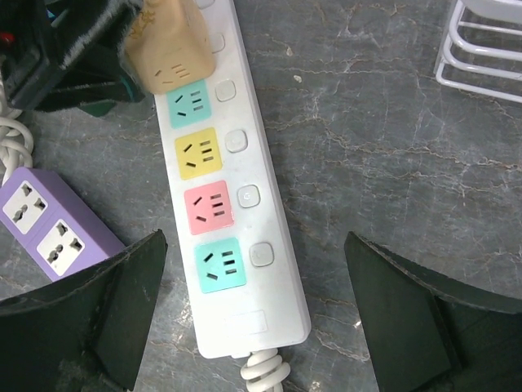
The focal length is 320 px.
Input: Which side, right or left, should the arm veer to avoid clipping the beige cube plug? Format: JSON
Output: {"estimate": "right"}
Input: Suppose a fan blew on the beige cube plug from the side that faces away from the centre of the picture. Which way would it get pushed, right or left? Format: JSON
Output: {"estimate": "right"}
